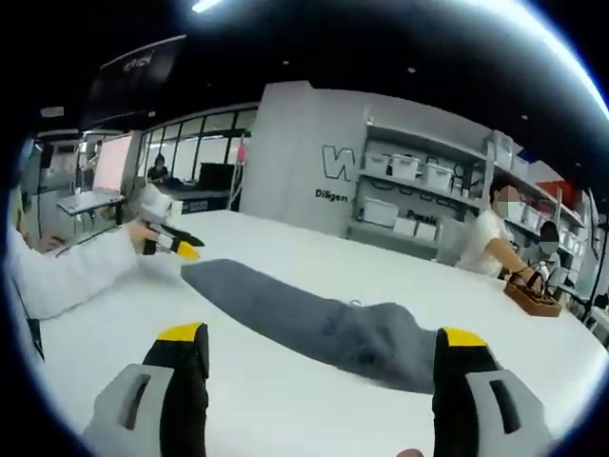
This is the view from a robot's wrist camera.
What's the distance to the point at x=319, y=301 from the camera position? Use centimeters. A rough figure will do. 41 centimeters.
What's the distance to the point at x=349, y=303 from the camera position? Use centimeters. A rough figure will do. 43 centimeters.
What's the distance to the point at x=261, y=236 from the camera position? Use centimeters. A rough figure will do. 82 centimeters.
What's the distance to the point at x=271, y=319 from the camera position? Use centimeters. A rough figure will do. 32 centimeters.
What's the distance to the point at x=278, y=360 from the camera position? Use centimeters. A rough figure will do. 24 centimeters.
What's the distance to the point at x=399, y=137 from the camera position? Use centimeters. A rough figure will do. 201 centimeters.
